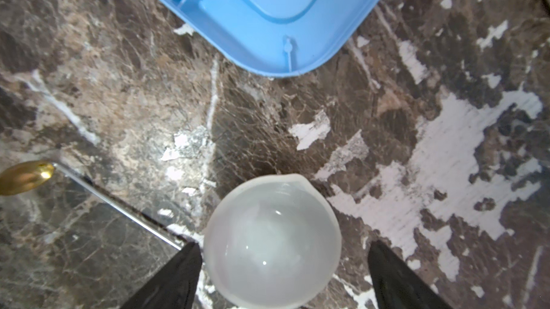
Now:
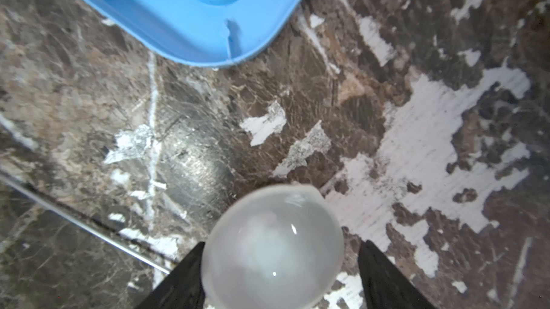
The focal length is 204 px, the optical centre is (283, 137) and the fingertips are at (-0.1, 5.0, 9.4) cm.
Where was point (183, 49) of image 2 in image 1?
[247, 59]
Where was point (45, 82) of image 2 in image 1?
[114, 81]
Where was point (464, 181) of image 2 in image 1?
[484, 190]
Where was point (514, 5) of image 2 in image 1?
[529, 38]
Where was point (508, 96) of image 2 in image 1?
[523, 116]
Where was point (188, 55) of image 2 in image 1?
[253, 65]
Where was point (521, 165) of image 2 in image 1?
[534, 178]
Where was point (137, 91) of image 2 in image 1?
[199, 95]
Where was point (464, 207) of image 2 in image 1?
[484, 215]
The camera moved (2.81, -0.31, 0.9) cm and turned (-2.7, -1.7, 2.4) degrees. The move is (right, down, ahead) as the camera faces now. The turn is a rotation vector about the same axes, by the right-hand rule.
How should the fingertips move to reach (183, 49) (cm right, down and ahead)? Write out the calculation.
Match in image 1: (247, 59)
Lens distortion: small
With the camera's turn undone = (247, 59) rotated by (2.7, 1.7, -2.4) degrees = (249, 50)
Shift in x = 249 - 183 = 66 px
Pixels from centre = 249 - 283 = -34 px
Depth = (focal length · move right - pixels from centre · move ahead) / shift = (204 · 2.81 - (-34) · 0.9) / 66 = (573.24 - (-30.6)) / 66 = 603.84 / 66 = 9.1 cm
Right of the camera ≈ -4.5 cm
Down from the camera ≈ -3.7 cm
Offset = (right, down, depth) - fingertips = (-4.5, -3.7, 9.1) - (-0.1, 5.0, 9.4) = (-4.4, -8.7, -0.3) cm
Between the fingers? no
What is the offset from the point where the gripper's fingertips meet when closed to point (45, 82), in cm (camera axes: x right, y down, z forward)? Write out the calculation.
Match in image 1: (114, 81)
Lens distortion: small
With the camera's turn undone = (114, 81) rotated by (2.7, 1.7, -2.4) degrees = (119, 79)
Shift in x = 119 - 45 = 74 px
Pixels from centre = 119 - 283 = -164 px
Depth = (focal length · move right - pixels from centre · move ahead) / shift = (204 · 2.81 - (-164) · 0.9) / 74 = (573.24 - (-147.6)) / 74 = 720.84 / 74 = 9.7 cm
Right of the camera = (x - centre x) · depth / focal length = (45 - 283) · 9.7 / 204 = -11.3 cm
Down from the camera = (y - centre y) · depth / focal length = (82 - 137) · 9.7 / 204 = -2.6 cm
Offset = (right, down, depth) - fingertips = (-11.3, -2.6, 9.7) - (-0.1, 5.0, 9.4) = (-11.2, -7.6, 0.3) cm
Between the fingers? no
